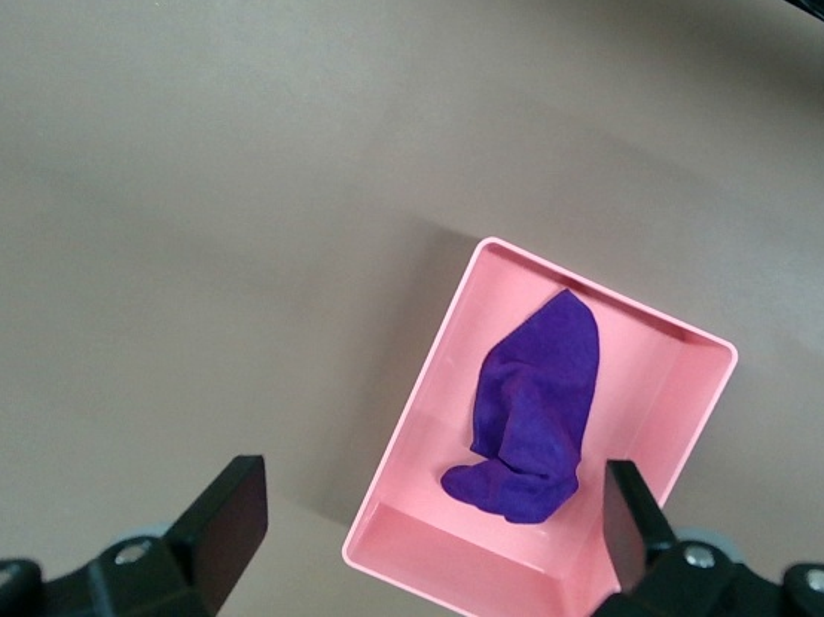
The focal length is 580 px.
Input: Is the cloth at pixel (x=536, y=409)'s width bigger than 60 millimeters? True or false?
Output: True
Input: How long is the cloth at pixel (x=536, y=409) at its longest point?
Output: It comes to about 21.9 centimeters.
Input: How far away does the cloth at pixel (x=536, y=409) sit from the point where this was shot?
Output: It's roughly 55.2 centimeters from the lens.
